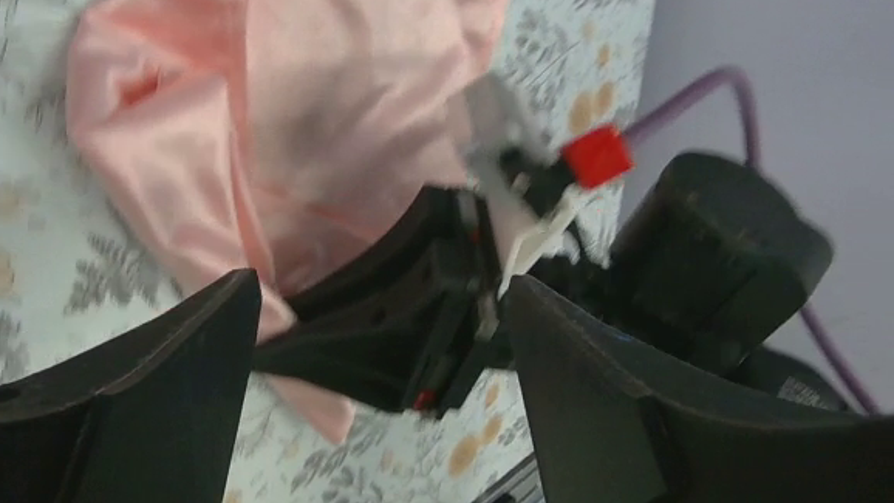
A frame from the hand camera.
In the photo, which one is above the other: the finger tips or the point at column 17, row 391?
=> the finger tips
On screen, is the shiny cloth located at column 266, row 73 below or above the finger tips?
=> above
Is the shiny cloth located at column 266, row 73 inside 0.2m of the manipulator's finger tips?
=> yes
